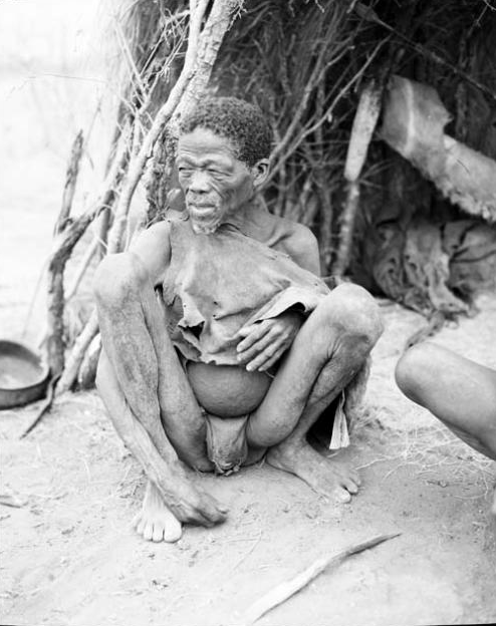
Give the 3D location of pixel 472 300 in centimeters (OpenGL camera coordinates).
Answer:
(117, 7, -423)

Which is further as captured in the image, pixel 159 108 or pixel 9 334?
pixel 9 334

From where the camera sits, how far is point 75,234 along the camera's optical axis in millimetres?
3513

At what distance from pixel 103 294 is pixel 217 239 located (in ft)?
1.39

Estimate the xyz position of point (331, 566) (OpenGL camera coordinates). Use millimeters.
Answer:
(234, -709, -2261)

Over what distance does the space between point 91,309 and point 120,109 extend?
104 cm

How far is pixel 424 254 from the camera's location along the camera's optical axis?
169 inches

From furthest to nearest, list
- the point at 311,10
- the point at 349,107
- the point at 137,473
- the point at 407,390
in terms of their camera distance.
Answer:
the point at 349,107
the point at 311,10
the point at 137,473
the point at 407,390

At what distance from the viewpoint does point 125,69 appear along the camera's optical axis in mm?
3399

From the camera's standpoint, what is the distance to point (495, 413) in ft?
7.26

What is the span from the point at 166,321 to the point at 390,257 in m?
2.12

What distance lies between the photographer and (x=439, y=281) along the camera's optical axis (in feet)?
13.9

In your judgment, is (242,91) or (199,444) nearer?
(199,444)

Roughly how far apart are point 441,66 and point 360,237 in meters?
1.00

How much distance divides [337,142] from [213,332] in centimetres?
194

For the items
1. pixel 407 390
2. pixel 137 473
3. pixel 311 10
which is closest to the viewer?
pixel 407 390

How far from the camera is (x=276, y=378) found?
2.56 meters

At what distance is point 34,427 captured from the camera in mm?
3319

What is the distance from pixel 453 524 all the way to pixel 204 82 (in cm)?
169

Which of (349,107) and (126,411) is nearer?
(126,411)

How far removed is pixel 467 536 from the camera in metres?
2.41

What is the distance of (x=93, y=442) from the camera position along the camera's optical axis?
3.18m

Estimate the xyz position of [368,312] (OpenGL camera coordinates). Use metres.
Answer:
(0.36, 0.00, -2.41)
